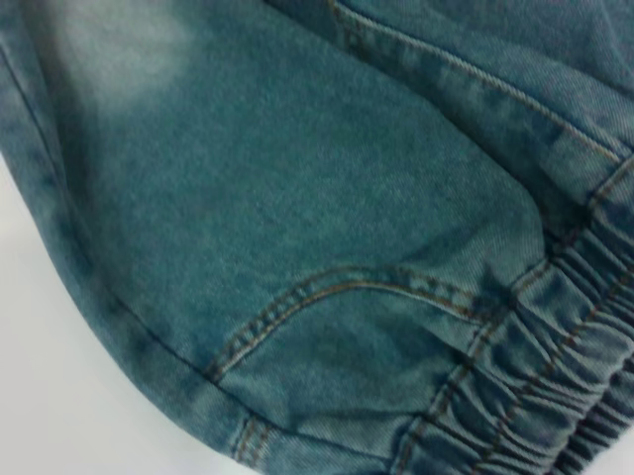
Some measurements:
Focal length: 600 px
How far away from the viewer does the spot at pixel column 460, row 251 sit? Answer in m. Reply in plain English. Looking through the camera, the spot at pixel column 460, row 251 is about 0.316 metres away.
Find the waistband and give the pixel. column 534, row 387
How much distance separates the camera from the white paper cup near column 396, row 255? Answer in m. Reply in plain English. I'd need a view that shows the white paper cup, and this one doesn't.
